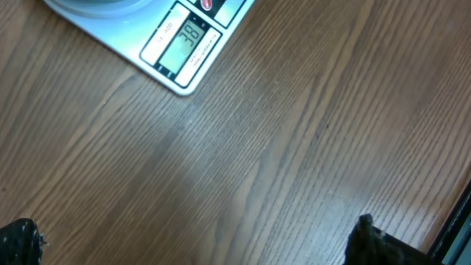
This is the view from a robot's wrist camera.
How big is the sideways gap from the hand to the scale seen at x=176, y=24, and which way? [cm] My estimate is 2.1cm to the left.
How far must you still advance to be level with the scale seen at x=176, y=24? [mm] 252mm along the approach axis.
